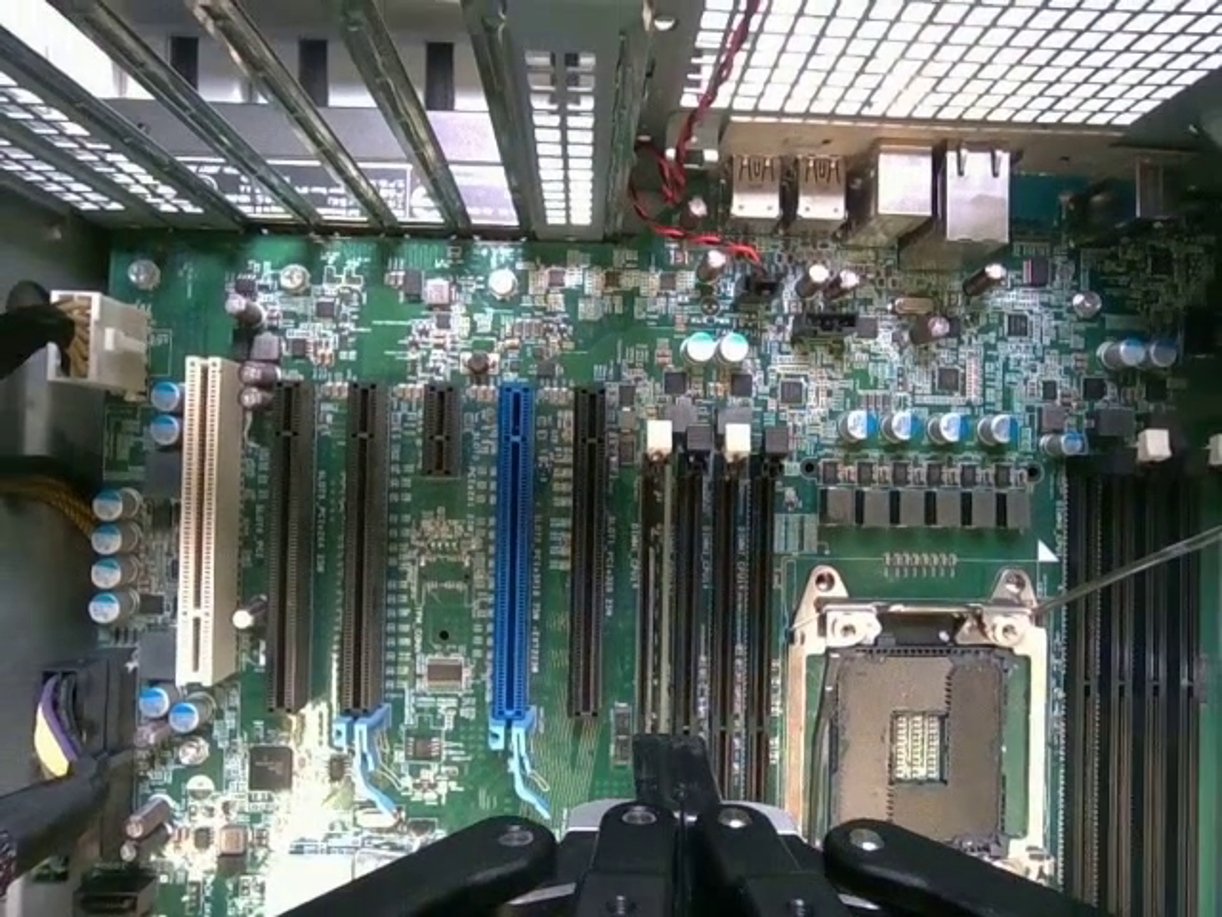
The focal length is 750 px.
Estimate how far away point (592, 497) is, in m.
0.210
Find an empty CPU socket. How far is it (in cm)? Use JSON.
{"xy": [927, 719], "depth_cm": 21.4}
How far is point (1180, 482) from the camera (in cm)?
21.7
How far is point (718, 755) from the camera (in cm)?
21.1
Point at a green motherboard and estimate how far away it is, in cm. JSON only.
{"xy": [440, 633], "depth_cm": 21.0}
